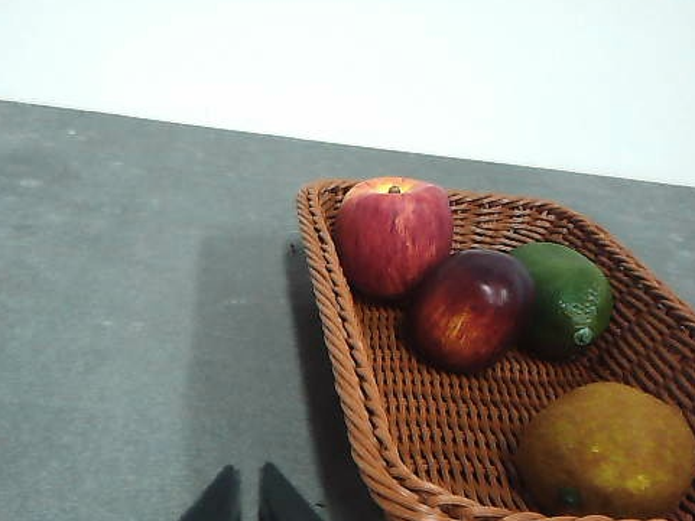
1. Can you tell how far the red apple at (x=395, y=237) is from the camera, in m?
roughly 0.370 m
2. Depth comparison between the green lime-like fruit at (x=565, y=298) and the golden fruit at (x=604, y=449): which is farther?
the green lime-like fruit
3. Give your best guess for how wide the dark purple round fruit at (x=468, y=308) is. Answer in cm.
roughly 6.9 cm
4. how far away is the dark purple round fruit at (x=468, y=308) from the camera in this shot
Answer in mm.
roughly 328 mm
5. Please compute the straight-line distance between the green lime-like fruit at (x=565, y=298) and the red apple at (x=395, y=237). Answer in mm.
roughly 95 mm
